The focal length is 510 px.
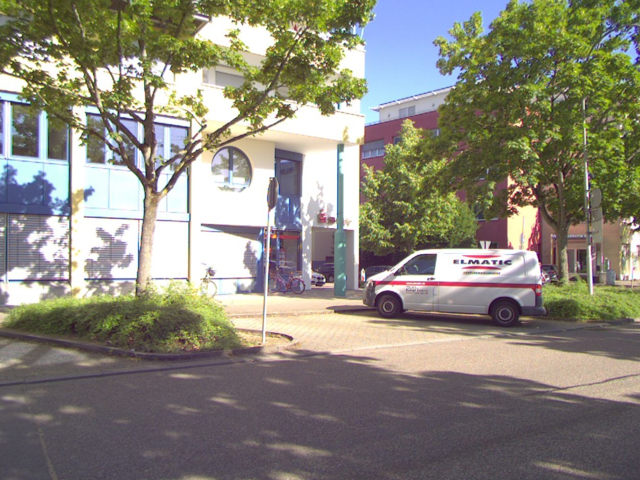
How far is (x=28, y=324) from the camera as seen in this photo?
9622 millimetres

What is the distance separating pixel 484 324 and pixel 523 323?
1112 mm

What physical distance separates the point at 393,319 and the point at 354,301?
11.8ft

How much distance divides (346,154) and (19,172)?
54.2 feet

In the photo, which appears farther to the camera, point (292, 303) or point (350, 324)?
point (292, 303)

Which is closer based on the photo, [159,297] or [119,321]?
[119,321]

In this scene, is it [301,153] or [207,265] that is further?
[301,153]

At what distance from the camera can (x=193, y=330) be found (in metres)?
8.85

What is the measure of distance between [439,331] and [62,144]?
12.4m

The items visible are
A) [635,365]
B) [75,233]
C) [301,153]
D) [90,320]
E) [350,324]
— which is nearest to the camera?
[635,365]

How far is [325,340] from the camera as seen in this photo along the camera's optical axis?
9.85m

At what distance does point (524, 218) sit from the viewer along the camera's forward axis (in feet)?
156

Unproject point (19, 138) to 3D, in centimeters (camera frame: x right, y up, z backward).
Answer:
(-1223, 400, -1978)

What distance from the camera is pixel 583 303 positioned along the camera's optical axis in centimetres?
1567

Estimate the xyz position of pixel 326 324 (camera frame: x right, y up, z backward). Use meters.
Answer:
(0.14, -1.93, -12.17)

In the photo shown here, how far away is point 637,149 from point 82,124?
17769 millimetres

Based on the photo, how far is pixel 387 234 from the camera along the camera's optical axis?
106ft

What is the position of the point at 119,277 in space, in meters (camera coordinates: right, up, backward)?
(-6.70, -1.21, -16.42)

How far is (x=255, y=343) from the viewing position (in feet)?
28.9

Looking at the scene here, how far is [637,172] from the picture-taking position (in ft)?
71.5

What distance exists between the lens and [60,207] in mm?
15308

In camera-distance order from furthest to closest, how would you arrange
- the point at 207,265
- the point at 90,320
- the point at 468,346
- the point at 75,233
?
the point at 207,265
the point at 75,233
the point at 468,346
the point at 90,320

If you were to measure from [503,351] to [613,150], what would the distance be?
1307cm
